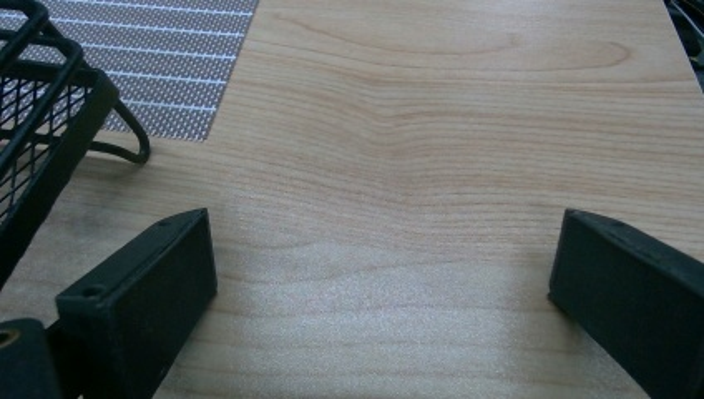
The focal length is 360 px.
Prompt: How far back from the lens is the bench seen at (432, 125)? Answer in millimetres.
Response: About 122mm from the camera.

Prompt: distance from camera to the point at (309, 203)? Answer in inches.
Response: About 4.3in.

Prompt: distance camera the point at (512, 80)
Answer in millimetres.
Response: About 132mm from the camera.

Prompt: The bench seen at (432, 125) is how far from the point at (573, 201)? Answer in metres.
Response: Looks like 0.050m.

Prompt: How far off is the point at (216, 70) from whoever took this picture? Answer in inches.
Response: About 5.2in.

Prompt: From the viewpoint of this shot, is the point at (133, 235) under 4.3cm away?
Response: no

